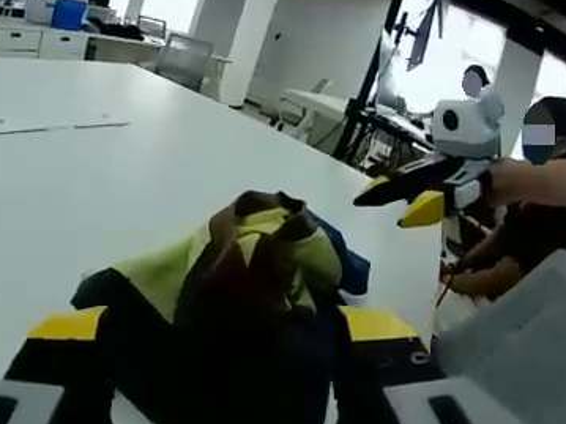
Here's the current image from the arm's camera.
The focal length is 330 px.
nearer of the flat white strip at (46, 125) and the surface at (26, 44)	flat white strip at (46, 125)
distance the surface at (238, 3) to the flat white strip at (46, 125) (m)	4.07
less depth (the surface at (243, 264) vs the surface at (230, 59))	surface at (243, 264)
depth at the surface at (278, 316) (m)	0.20
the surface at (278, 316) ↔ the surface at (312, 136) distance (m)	2.55
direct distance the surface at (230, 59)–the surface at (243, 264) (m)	4.22
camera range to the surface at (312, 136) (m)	2.65
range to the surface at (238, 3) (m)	3.61
